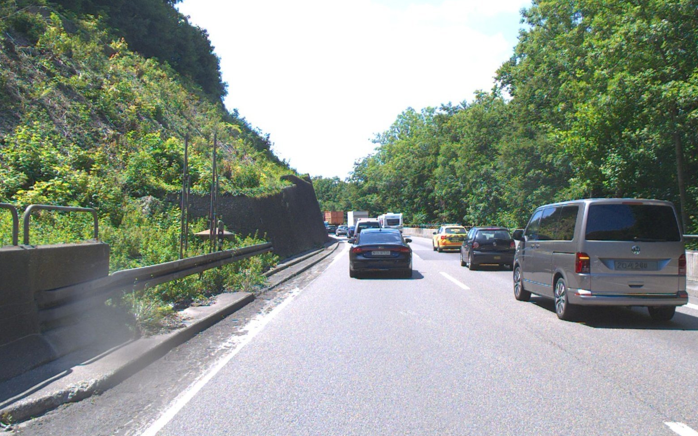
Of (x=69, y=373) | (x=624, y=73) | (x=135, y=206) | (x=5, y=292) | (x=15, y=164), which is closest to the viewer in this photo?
(x=5, y=292)

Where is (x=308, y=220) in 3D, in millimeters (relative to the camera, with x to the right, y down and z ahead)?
(-2560, 160, 45812)

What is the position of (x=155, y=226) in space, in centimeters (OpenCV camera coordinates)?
(-533, 23, 2017)

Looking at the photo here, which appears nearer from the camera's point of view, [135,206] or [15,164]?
[15,164]

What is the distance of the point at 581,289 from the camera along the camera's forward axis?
433 inches

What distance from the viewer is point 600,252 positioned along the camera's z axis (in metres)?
10.6

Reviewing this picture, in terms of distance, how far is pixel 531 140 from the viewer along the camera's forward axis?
52376 millimetres

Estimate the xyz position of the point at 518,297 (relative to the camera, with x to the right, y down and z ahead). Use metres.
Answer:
(3.73, 1.66, 15.72)

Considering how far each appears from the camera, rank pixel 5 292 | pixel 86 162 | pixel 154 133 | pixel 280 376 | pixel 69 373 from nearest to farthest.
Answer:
pixel 5 292
pixel 69 373
pixel 280 376
pixel 86 162
pixel 154 133

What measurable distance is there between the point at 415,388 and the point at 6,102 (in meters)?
20.6

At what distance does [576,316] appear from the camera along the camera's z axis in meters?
11.1

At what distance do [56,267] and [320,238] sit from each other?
145 feet

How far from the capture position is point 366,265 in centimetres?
2026

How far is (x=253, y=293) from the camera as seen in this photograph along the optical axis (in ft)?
48.8

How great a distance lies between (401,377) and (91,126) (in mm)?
22305

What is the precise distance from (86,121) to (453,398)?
894 inches

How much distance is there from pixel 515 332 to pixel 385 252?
32.1ft

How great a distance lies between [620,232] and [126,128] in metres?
23.2

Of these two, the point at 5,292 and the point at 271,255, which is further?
the point at 271,255

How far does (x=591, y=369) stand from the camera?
7.76 metres

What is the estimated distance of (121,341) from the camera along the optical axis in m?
8.51

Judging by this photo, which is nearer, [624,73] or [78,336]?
[78,336]

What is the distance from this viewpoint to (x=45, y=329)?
24.8ft
